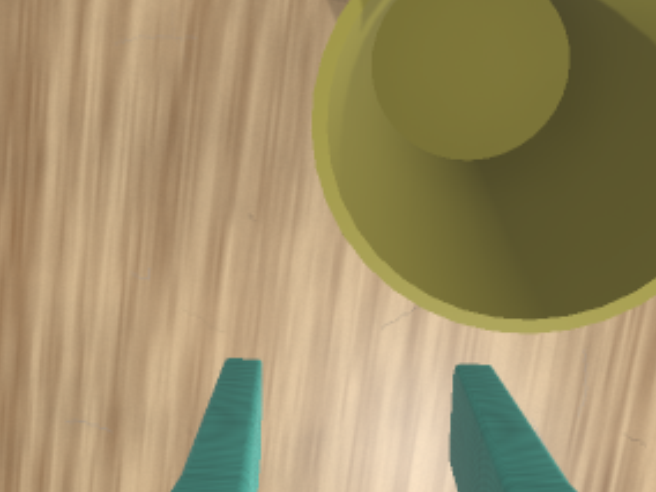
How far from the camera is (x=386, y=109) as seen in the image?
27.0 centimetres

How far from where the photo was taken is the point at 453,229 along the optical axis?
0.23m

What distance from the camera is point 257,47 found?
0.879 feet

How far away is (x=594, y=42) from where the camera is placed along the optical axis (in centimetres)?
24.7

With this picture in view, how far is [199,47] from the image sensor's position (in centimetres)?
26.8

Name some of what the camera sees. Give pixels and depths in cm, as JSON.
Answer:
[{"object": "cup", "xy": [537, 112], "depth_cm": 27.1}]

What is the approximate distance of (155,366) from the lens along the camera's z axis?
0.30 metres
